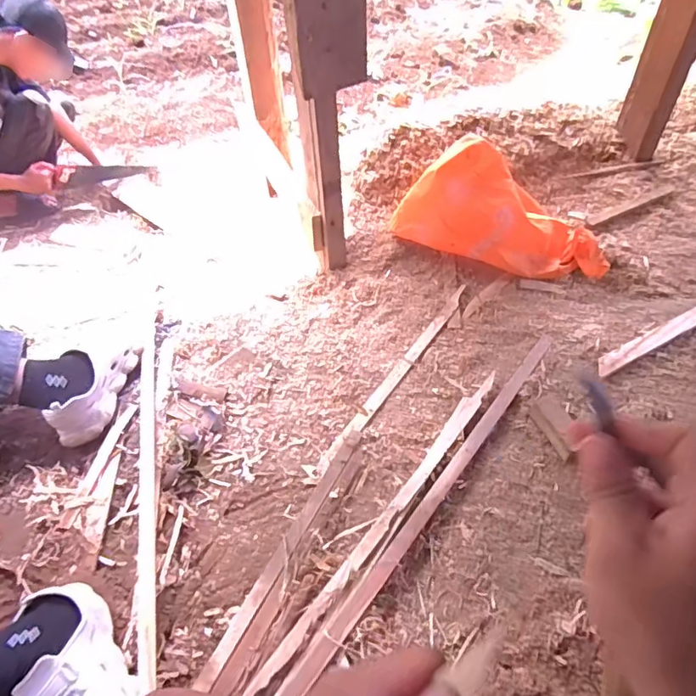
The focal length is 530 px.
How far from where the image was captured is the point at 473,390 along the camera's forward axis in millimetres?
967

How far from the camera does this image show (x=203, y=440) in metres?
0.903

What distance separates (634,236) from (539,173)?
0.279m

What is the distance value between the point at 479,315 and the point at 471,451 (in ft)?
1.074

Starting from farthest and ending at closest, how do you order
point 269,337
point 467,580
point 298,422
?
point 269,337 → point 298,422 → point 467,580

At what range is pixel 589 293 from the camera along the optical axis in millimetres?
1134

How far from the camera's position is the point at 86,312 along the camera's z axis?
1.370 meters

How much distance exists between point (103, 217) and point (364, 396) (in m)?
1.551

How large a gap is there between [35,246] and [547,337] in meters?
1.752

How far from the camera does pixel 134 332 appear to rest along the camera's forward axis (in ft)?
3.832

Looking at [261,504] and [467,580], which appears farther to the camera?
[261,504]

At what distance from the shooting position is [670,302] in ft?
3.584

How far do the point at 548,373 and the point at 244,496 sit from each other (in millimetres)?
579

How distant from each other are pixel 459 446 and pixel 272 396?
35.3 cm

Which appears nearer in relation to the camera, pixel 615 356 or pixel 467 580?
pixel 467 580

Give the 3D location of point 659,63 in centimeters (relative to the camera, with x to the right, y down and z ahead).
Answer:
(72.7, -66.5, 124.4)

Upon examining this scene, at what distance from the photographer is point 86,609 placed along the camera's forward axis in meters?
0.680

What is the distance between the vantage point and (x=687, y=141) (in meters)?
1.438

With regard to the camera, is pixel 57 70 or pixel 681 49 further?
pixel 57 70

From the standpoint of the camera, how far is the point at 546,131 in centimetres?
137.4

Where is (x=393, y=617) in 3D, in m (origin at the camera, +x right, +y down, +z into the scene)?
(0.061, 0.362, 0.714)

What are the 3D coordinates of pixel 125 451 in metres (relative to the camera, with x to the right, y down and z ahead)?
(-0.385, 0.178, 0.920)

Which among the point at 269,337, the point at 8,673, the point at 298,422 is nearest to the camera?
the point at 8,673
